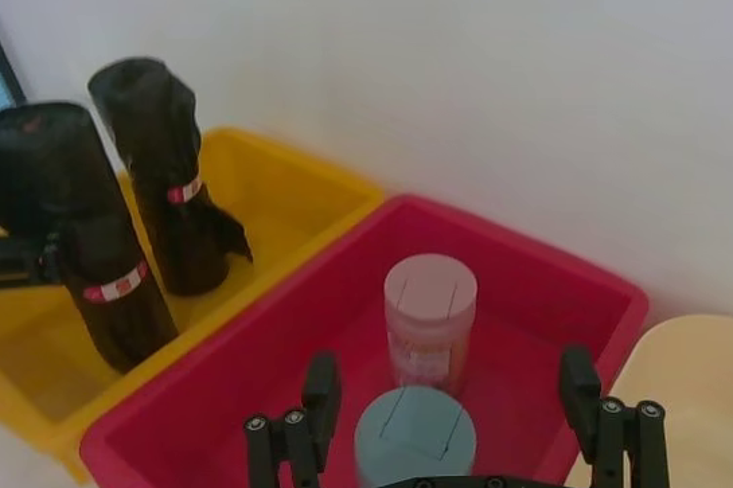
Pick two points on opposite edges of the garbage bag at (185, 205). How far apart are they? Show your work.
True span ≈ 15.7 cm
Endpoints: (129, 60), (216, 286)
Span in the image = sqrt((216 - 129)^2 + (286 - 60)^2) = 242 px
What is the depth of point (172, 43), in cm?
45.4
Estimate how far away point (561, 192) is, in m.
0.315
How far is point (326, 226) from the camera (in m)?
0.410
